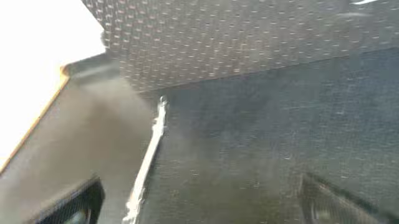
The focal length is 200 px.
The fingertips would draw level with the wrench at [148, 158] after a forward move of 20.1 centimetres.
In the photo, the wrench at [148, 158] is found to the left of the gripper.
